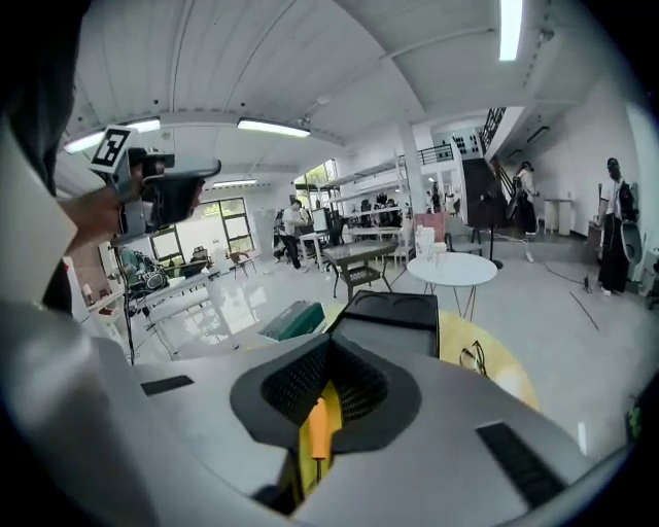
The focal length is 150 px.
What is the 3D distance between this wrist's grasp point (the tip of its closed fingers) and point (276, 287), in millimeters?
3017

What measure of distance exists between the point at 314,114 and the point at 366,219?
306.9cm

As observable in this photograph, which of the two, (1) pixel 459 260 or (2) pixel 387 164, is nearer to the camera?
(1) pixel 459 260

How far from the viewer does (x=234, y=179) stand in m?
4.095

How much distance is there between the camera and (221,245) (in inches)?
195.69

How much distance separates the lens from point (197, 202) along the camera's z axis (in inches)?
7.69

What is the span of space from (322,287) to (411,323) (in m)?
2.292

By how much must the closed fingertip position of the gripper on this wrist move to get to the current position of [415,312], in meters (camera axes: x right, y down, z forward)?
(0.181, 0.055, 0.180)

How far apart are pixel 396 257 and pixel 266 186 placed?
5367mm

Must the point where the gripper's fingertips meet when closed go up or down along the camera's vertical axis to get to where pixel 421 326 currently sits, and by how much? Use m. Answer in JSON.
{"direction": "down", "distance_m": 0.072}

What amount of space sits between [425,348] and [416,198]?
317.0 cm

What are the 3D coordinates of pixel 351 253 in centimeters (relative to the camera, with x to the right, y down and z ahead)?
(20.4, -5.4, 146.9)

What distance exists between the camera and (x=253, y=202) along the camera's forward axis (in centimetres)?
538.8

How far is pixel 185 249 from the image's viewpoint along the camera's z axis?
4.373 metres

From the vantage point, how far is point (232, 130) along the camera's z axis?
200.9 cm

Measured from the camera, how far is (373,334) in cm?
28.2

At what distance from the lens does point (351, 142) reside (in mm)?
3240

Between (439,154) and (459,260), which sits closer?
(459,260)

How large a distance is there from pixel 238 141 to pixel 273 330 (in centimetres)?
371.5

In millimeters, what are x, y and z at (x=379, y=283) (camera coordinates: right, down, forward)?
(738, 362, 2262)

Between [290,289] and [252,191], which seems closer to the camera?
[290,289]

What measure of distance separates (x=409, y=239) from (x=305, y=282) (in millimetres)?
2218

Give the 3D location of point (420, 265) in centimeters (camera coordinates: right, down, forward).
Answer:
(53.2, 3.3, 84.4)

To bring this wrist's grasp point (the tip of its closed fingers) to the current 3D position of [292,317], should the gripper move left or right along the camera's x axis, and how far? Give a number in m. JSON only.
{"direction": "left", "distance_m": 0.080}

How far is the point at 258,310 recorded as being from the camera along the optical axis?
7.188 ft

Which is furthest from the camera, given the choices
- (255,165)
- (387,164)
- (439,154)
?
(439,154)

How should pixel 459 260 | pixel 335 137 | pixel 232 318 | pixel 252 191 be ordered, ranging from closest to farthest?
1. pixel 459 260
2. pixel 232 318
3. pixel 335 137
4. pixel 252 191
